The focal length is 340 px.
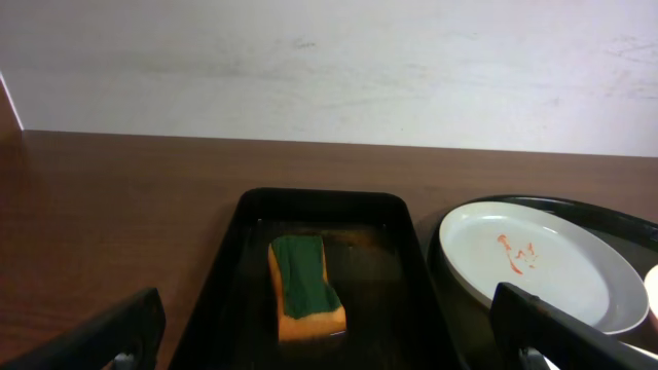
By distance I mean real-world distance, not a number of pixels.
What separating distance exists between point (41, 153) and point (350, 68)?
0.536 m

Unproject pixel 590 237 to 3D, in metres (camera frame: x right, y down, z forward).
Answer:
(0.298, 0.059, 0.376)

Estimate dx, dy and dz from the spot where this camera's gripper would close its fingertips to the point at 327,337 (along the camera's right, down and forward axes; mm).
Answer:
(0, 92, 180)

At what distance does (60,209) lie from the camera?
416 mm

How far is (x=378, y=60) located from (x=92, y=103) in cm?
53.0

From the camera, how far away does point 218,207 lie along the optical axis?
43.6 centimetres

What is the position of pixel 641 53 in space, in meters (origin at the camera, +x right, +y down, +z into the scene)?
(0.534, -0.226, 0.565)

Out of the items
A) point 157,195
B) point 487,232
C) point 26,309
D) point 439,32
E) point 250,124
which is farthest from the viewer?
point 250,124

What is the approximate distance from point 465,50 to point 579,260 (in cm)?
37.2

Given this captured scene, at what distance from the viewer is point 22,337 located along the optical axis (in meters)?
0.264

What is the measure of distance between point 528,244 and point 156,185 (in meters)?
0.494

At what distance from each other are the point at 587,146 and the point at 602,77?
0.132 meters

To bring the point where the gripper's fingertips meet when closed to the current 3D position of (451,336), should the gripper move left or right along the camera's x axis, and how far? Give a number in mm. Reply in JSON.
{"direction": "right", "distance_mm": 90}

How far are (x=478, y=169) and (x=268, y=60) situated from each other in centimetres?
40.6

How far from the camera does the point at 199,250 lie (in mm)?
362

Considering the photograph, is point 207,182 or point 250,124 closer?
point 207,182

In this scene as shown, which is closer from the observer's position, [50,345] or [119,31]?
[50,345]

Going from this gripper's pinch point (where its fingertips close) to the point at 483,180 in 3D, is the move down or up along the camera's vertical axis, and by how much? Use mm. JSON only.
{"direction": "up", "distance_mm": 43}

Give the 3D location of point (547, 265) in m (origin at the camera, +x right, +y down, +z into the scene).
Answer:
(0.237, 0.086, 0.358)

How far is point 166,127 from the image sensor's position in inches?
24.90

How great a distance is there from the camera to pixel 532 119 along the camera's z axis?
0.620 m

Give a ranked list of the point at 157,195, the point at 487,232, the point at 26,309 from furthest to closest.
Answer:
the point at 157,195, the point at 487,232, the point at 26,309

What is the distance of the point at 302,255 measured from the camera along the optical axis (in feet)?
1.032

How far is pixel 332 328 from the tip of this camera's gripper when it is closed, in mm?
191

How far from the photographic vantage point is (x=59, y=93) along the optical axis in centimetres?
60.4

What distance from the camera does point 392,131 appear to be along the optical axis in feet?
2.072
